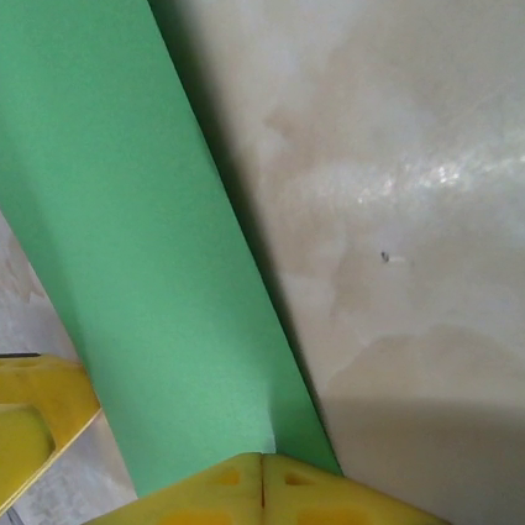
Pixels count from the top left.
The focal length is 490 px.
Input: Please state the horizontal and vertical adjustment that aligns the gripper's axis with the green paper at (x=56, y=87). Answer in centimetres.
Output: left by 4.4 centimetres; up by 6.8 centimetres
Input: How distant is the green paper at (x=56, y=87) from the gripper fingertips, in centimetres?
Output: 9.2 centimetres
